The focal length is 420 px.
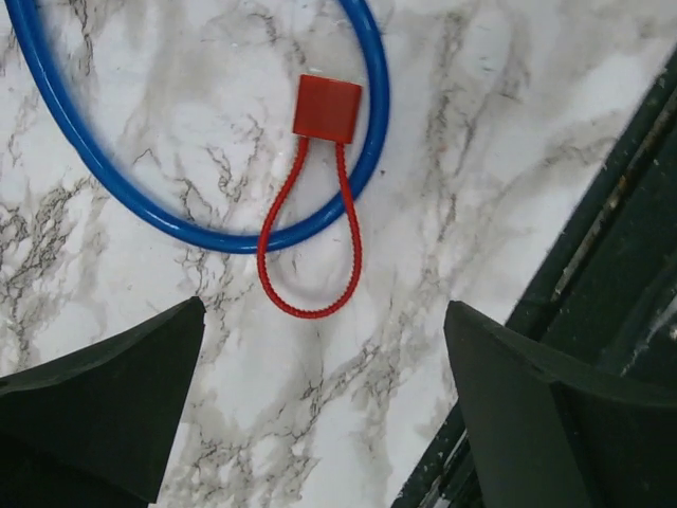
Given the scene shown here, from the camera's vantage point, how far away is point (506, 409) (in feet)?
0.322

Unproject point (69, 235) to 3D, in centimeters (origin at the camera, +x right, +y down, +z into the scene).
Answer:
(-17.6, -1.5, 26.6)

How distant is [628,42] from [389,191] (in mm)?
148

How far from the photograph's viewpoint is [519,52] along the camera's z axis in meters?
0.222

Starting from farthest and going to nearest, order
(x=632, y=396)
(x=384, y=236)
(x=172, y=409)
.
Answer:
(x=384, y=236) → (x=172, y=409) → (x=632, y=396)

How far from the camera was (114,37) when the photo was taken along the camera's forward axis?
0.742 feet

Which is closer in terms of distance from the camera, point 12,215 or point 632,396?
point 632,396

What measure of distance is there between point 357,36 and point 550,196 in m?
0.145

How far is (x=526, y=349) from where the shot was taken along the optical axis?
9.7 cm

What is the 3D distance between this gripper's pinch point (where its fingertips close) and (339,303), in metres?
0.106

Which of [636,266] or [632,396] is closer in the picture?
[632,396]

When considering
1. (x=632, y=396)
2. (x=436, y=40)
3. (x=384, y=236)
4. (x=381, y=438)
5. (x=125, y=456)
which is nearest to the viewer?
(x=632, y=396)

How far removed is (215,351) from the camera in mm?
291

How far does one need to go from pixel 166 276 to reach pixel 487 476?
229mm

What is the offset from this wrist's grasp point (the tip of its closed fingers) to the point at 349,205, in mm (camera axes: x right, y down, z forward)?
(11, -49, 87)

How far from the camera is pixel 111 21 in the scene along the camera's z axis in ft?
0.734

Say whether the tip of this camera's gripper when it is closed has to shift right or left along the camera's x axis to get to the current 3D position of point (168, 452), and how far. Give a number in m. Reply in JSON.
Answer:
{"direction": "left", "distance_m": 0.045}

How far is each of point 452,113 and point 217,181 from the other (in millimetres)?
143

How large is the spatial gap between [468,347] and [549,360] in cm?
3.7

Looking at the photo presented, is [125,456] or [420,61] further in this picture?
[420,61]

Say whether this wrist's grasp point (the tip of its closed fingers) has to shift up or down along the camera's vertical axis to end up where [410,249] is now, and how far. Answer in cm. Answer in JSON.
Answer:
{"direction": "up", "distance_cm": 2.5}

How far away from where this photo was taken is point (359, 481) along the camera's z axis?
0.326 m

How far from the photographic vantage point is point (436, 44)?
0.728 ft

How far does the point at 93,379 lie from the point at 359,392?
23.2cm

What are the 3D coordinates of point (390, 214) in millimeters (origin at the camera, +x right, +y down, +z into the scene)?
(30, -27, 254)

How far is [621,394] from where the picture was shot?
2.69 inches

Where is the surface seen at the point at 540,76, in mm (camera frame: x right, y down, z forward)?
(109, -100, 225)
